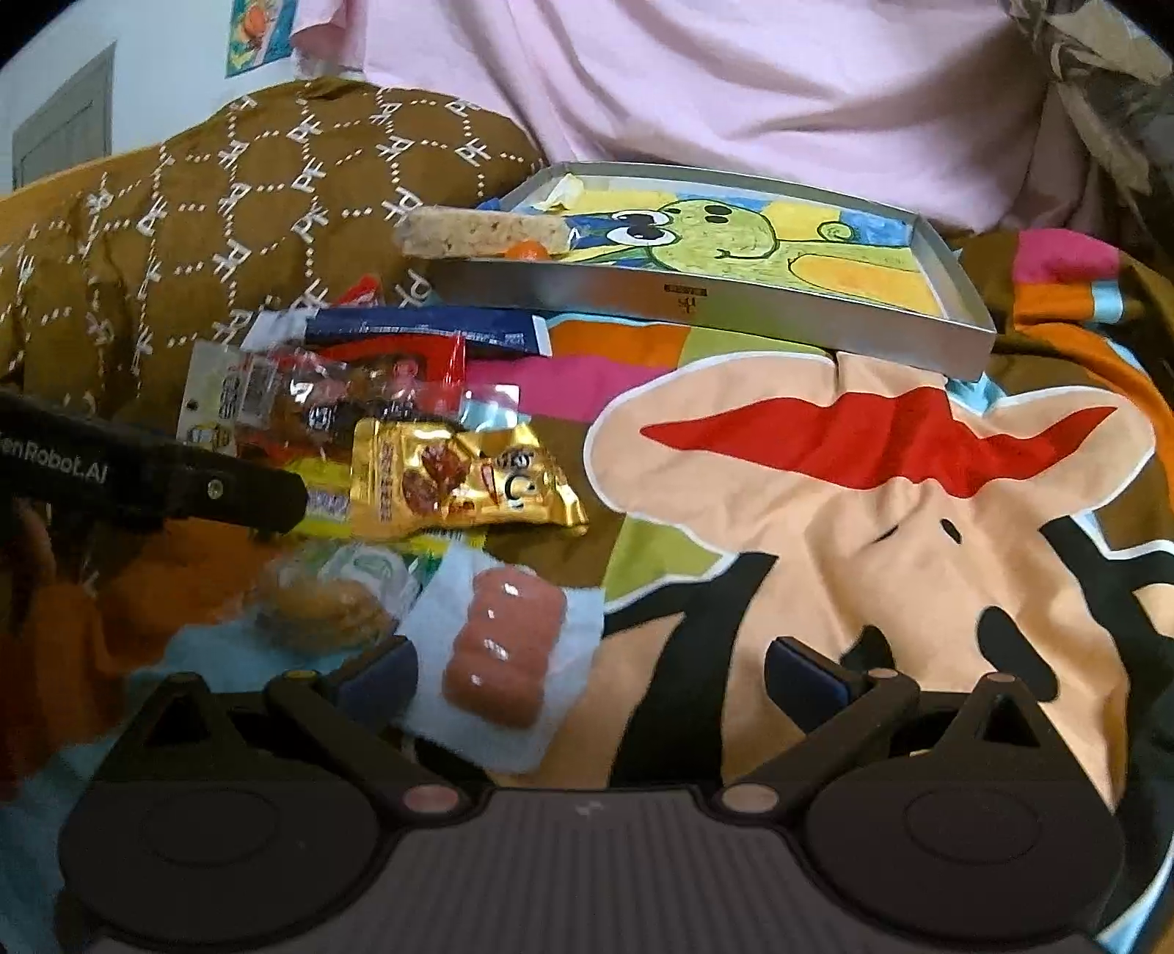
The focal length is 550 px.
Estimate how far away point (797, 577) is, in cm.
22.0
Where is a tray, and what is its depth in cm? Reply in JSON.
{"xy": [829, 269], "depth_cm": 35.4}
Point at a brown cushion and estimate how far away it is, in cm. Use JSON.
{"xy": [275, 203], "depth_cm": 33.3}
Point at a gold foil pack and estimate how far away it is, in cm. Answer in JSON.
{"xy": [417, 478], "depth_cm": 23.8}
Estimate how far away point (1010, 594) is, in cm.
17.2
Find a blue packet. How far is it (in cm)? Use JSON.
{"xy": [491, 329], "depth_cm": 29.2}
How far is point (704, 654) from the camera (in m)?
0.179
